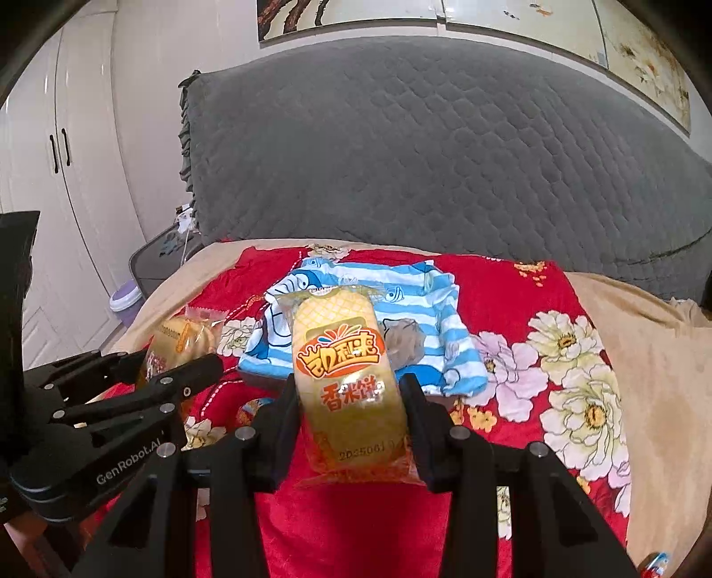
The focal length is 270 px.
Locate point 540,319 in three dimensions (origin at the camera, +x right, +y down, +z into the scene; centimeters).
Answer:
(32.3, 1.6, 39.4)

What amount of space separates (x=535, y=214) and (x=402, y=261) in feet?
1.246

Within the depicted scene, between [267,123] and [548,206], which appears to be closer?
[548,206]

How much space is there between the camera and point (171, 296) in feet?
1.813

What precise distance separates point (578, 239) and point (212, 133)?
1095mm

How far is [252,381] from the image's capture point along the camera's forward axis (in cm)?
36.5

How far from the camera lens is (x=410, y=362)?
1.182ft

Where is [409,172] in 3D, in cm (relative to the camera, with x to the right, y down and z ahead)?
(13.3, -33.4, 59.2)

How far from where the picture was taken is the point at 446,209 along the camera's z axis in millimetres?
615

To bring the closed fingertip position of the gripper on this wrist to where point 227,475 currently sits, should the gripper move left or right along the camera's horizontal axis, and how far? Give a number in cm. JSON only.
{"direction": "left", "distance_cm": 3.5}

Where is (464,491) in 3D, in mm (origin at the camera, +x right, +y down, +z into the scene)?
(27, 44, 52)

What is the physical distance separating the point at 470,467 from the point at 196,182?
0.987m

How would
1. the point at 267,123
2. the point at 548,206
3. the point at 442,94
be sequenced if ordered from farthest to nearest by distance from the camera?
1. the point at 267,123
2. the point at 548,206
3. the point at 442,94

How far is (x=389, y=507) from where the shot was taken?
0.756 ft

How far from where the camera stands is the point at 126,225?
3.662 ft

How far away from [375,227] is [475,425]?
1.773ft

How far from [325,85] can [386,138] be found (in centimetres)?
22.1

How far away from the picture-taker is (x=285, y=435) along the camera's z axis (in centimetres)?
8.2

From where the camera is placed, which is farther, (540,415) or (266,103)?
(266,103)

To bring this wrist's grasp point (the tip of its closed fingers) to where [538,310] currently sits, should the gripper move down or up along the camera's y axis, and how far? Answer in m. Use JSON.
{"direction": "up", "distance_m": 0.038}

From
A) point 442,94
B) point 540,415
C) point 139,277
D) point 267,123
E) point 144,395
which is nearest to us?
point 144,395

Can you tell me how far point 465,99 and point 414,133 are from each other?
16.1 cm

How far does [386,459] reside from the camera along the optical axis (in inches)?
3.57

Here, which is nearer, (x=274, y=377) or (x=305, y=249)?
(x=274, y=377)

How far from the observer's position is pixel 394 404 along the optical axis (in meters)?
0.098

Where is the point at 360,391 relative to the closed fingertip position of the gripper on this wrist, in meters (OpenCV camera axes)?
(0.001, -0.006, -0.028)

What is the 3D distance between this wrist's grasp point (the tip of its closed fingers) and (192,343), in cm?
9.8
